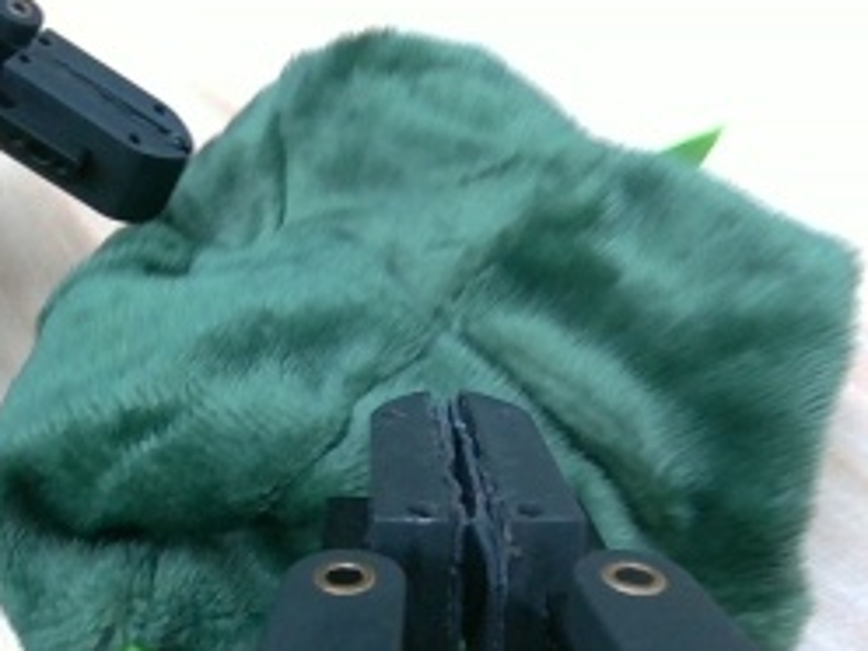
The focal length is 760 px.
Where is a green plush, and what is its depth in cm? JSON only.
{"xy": [404, 243], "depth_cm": 14.6}
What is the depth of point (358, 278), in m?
0.14
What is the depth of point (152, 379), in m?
0.11
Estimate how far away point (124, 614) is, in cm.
10.3
